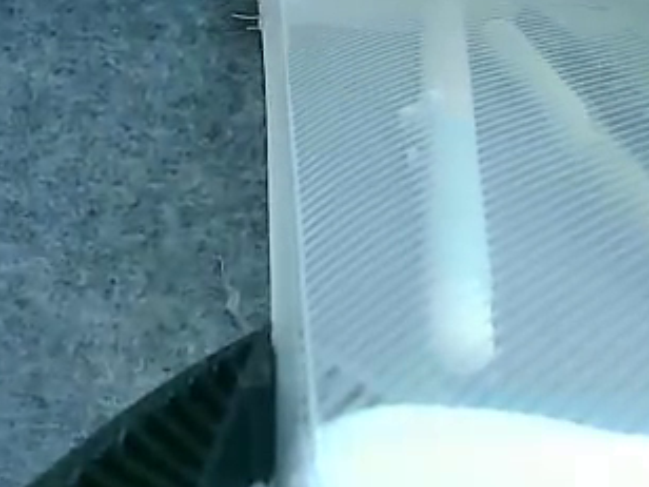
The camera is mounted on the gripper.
What's the straight distance from the surface at (348, 416) over to the surface at (285, 357)? (Unit: cm) No need to be exact. Tell me briefly.
Around 2cm.
Range to the surface at (637, 131)? (Unit: cm) No need to be exact. Answer in a sentence.
It's roughly 23cm from the lens.
Of the surface at (64, 190) and the surface at (274, 342), which sits deeper in the scene? Answer in a sentence.
The surface at (64, 190) is the farther one.
Give me the depth of the surface at (563, 7). (Unit: cm) No need to be exact. Tell me briefly.
Approximately 26cm.
Which is farther away in this picture, the surface at (197, 477) or the surface at (285, 357)? Answer in a sentence.
The surface at (285, 357) is more distant.
